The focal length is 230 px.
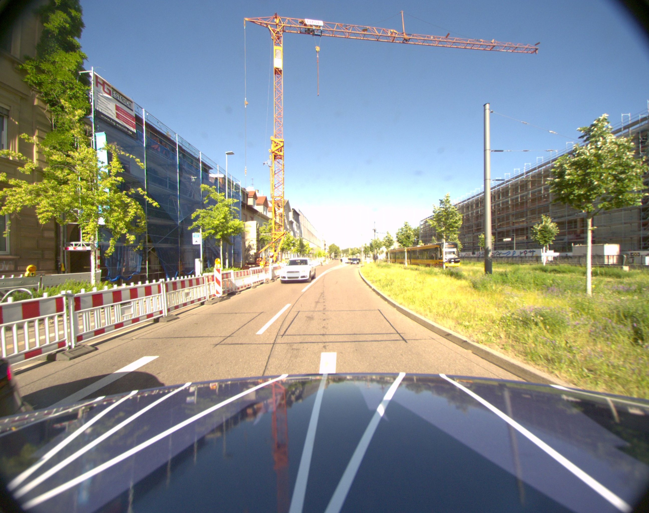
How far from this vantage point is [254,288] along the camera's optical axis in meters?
12.8

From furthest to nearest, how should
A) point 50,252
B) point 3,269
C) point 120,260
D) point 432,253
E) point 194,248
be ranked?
point 432,253
point 194,248
point 120,260
point 50,252
point 3,269

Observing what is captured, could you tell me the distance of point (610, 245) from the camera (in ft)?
106

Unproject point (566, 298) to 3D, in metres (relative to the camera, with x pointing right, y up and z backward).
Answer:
(6.96, -1.14, -6.58)

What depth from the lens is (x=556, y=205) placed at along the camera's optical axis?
7522mm

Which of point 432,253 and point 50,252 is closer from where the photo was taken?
point 50,252

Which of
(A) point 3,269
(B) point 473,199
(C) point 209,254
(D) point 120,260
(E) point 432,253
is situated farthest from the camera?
(B) point 473,199

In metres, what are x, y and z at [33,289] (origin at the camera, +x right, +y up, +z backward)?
(-9.71, -1.00, -7.57)

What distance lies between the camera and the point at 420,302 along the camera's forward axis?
6.73 meters

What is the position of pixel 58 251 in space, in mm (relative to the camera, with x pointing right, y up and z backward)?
(-11682, 338, -9959)

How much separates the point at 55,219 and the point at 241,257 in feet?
57.5

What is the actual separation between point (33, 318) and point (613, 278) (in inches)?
1025

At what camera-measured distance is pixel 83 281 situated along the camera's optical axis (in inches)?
362

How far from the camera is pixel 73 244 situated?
33.3 feet

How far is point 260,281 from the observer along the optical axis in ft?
46.3

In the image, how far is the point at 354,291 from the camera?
34.7 ft

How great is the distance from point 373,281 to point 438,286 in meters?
3.71

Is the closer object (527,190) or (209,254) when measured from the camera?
(209,254)

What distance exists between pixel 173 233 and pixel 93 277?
245 inches

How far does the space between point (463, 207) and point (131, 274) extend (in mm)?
89004

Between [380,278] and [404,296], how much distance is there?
6.98m

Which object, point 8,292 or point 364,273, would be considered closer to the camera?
point 8,292

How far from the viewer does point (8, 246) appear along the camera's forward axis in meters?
8.59
